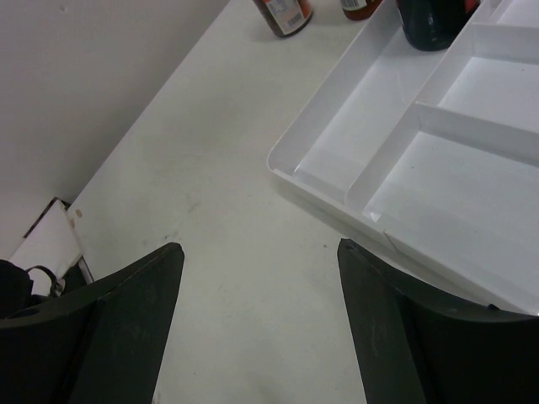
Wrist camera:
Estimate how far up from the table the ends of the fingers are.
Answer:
13.3 cm.
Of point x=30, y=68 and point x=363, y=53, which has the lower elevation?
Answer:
Point x=363, y=53.
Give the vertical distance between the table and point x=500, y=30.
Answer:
2.7 cm.
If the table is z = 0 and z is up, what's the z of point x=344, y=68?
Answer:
3.4 cm.
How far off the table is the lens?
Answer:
25.0 cm.
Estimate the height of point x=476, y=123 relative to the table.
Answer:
2.1 cm.
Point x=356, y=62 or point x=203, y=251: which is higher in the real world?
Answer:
Point x=356, y=62.
